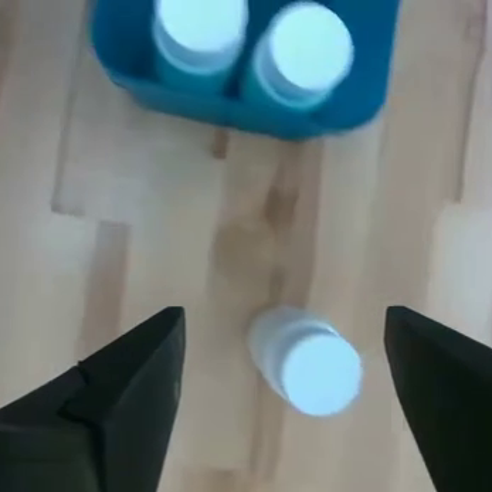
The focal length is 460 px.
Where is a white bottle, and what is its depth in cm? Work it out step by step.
Pixel: (306, 359)
Opposite edges: (276, 390), (333, 329)
Apparent size = √((333 − 276)² + (390 − 329)²) = 83 px
True size ≈ 3.6 cm
Depth = focal length × true size / apparent size = 460 × 3.6 / 83 = 20.0 cm
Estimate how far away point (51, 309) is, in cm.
24.2
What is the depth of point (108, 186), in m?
0.246
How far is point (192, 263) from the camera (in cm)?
25.4
